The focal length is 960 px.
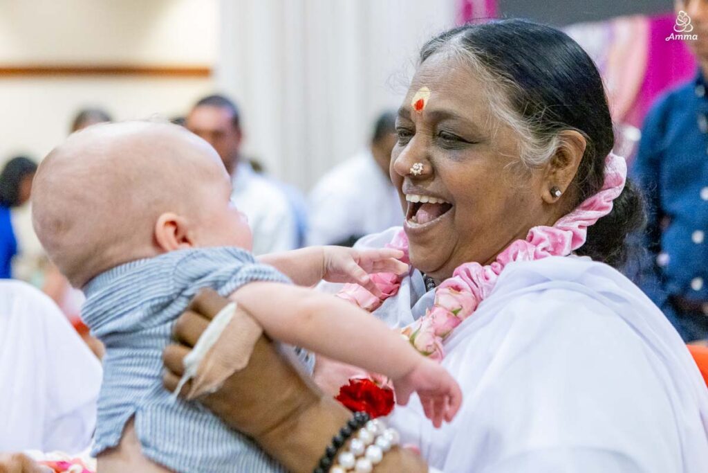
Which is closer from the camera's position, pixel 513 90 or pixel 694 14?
pixel 513 90

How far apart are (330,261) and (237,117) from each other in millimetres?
3297

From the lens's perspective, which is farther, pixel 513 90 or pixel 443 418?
pixel 513 90

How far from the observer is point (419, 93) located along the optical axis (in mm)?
1965

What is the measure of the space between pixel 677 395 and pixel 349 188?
4.03 meters

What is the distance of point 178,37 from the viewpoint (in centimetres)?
948

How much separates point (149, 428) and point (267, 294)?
272 mm

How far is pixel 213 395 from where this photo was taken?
1.45m

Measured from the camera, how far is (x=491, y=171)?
1889 millimetres

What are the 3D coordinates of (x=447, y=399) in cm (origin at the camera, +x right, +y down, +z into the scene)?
(14, 25, 146)

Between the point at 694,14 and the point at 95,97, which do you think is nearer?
the point at 694,14

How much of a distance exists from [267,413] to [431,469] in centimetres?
28

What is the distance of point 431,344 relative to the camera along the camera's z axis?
5.72 ft

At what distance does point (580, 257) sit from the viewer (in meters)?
1.84

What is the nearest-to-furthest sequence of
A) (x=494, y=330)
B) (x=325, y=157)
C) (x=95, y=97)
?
1. (x=494, y=330)
2. (x=325, y=157)
3. (x=95, y=97)

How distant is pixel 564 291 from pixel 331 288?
0.67 m

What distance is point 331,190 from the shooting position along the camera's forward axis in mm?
5699

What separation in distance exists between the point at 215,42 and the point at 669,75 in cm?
552

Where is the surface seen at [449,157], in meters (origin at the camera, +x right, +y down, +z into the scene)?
(0.19, -0.16, 1.90)

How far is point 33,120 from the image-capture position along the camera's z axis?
9047mm

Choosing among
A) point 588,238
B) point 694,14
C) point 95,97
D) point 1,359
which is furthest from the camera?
point 95,97

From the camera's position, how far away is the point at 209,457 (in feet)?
4.75

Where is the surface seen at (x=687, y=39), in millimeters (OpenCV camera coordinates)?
(1111, -654, 3211)
